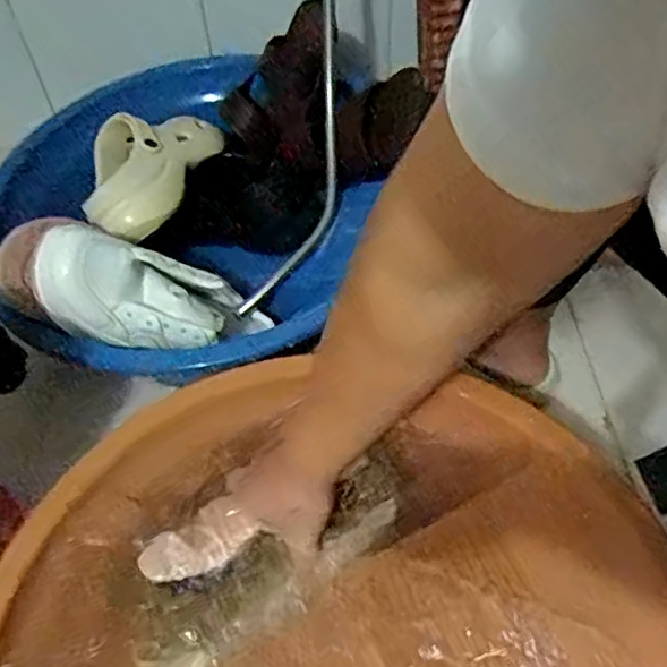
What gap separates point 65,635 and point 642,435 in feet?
1.963

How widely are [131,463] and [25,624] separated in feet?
0.452

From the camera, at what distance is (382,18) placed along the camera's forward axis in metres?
0.958

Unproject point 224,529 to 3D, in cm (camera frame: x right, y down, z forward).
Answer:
(-8.5, 15.4, 53.0)

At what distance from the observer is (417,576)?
501 mm

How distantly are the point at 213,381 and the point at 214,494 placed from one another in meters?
0.096

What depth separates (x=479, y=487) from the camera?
20.78 inches

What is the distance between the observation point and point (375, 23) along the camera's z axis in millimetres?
956

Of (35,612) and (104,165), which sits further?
(104,165)

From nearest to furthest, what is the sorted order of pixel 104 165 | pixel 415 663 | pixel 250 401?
pixel 415 663, pixel 250 401, pixel 104 165

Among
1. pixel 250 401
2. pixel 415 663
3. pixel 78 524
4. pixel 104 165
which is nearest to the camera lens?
pixel 415 663

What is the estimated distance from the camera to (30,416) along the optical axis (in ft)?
1.918

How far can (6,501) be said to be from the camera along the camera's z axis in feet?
1.941

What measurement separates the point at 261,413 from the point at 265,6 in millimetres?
775

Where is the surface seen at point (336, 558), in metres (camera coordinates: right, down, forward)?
(0.002, 0.171, 0.512)

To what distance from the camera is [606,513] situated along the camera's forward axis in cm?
49.0

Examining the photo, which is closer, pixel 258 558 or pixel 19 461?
pixel 258 558

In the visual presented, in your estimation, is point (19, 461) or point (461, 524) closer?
point (461, 524)

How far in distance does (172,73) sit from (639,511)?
29.22 inches

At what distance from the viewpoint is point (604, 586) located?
1.528ft

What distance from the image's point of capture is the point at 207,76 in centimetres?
89.2

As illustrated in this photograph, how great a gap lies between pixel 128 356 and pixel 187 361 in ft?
0.176

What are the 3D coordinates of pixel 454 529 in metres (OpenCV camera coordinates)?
(0.092, 0.149, 0.514)
